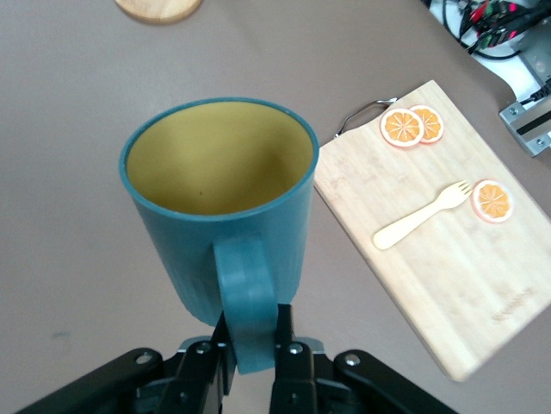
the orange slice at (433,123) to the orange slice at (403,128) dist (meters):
0.05
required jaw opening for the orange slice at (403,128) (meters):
0.06
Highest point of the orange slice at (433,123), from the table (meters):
0.02
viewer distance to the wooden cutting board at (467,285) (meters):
0.42
